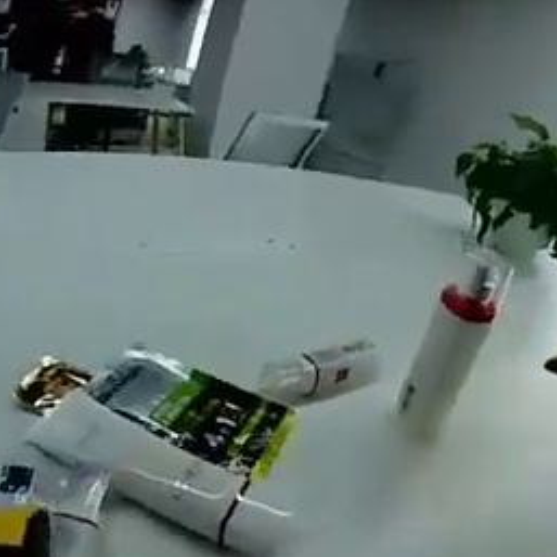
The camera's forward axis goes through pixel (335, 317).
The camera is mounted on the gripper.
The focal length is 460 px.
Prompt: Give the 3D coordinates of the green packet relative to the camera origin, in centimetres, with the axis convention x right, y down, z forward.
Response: [-8.2, 8.8, 33.5]

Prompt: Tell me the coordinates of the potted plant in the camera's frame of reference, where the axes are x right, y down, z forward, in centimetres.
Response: [45.2, -24.9, 91.8]

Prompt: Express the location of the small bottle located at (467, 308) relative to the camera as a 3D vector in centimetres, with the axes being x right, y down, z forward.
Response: [10.3, 0.0, 33.1]

